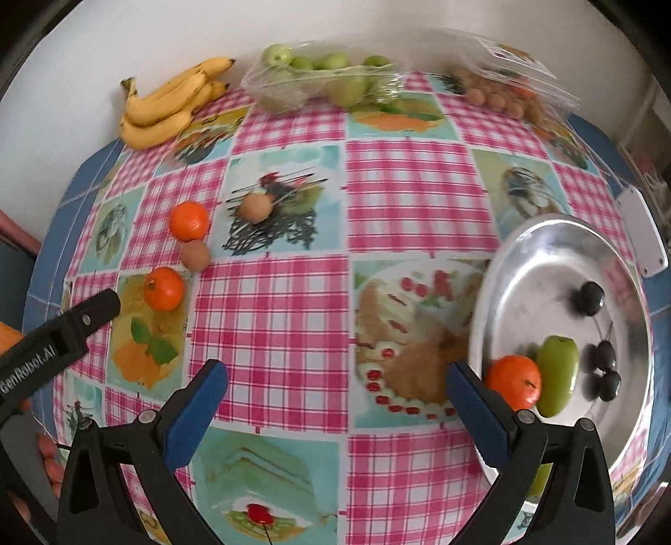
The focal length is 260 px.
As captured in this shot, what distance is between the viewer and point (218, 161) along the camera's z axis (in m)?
0.24

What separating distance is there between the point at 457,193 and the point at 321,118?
6.59 inches

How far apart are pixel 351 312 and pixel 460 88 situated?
0.35 meters

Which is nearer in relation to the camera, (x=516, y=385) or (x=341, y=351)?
(x=516, y=385)

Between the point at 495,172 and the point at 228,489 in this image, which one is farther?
the point at 495,172

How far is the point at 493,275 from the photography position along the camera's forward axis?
0.446ft

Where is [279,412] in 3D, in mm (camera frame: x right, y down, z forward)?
(-37, 83, 155)

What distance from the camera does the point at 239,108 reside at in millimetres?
279

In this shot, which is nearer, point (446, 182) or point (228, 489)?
point (228, 489)

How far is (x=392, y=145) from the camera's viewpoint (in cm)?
21.6

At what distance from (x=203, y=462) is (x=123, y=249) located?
0.793 feet

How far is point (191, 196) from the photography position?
22.7cm

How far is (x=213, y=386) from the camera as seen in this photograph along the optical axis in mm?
91

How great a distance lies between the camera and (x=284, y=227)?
7.87 inches

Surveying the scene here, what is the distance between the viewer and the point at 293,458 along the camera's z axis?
143 mm

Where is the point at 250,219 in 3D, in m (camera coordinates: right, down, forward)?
(-0.067, -0.055, 0.194)

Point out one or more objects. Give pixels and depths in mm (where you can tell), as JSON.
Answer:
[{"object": "tangerine", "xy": [514, 382], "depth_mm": 115}, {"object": "green fruit", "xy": [557, 374]}, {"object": "metal bowl", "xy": [541, 260], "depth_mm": 161}]

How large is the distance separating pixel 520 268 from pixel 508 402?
4.02 inches
